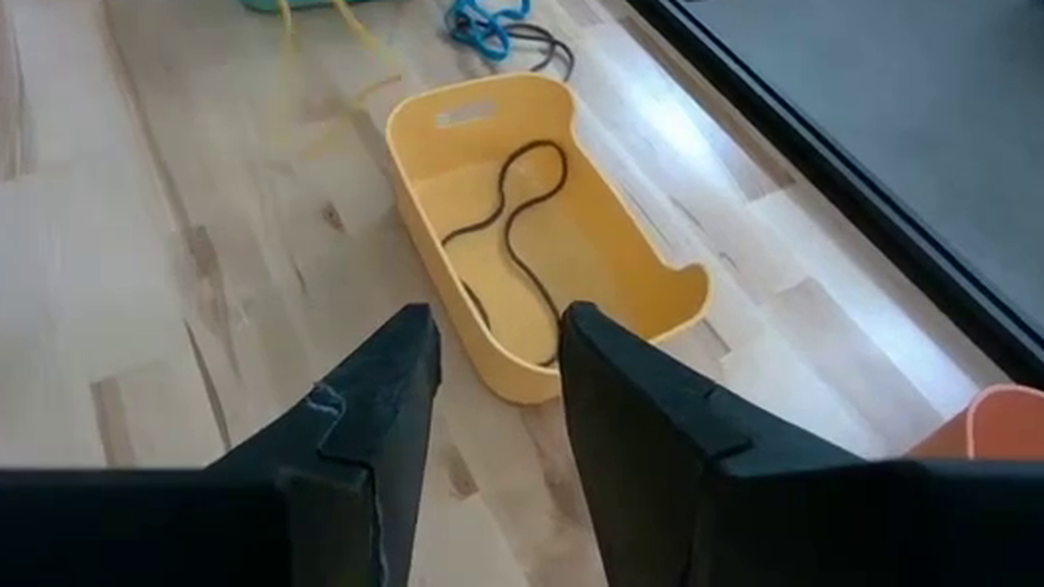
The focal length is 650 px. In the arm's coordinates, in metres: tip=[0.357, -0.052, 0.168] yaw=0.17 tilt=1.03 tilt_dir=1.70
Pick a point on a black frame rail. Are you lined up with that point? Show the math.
Black frame rail: pixel (1017, 346)
Where the gripper would land, going straight down: (438, 555)
Gap right in the image ≈ 0.290 m
Gap up in the image ≈ 0.097 m
Image right, in the arm's axes = (cos(yaw), sin(yaw)) = (cos(0.17), sin(0.17)) = (0.986, 0.169)
Image up, in the arm's axes = (-sin(yaw), cos(yaw)) = (-0.169, 0.986)
Move = gap right × image right + gap up × image up = 0.290 × (0.986, 0.169) + 0.097 × (-0.169, 0.986) = (0.270, 0.145) m
New position = tip + move = (0.357, -0.052) + (0.270, 0.145) = (0.627, 0.093) m
Distance to move = √(0.270² + 0.145²) = 0.306 m
Lined up (within 0.02 m)? 0.306 ≥ 0.02, so no
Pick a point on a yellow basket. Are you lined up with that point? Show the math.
Yellow basket: pixel (459, 125)
Where the gripper would land, going straight down: (438, 555)
Gap right in the image ≈ 0.007 m
Gap up in the image ≈ 0.195 m
Image right, in the arm's axes = (cos(yaw), sin(yaw)) = (cos(0.17), sin(0.17)) = (0.986, 0.169)
Image up, in the arm's axes = (-sin(yaw), cos(yaw)) = (-0.169, 0.986)
Move = gap right × image right + gap up × image up = 0.007 × (0.986, 0.169) + 0.195 × (-0.169, 0.986) = (-0.026, 0.193) m
New position = tip + move = (0.357, -0.052) + (-0.026, 0.193) = (0.331, 0.141) m
Distance to move = √((-0.026)² + 0.193²) = 0.195 m
Lined up (within 0.02 m)? 0.195 ≥ 0.02, so no
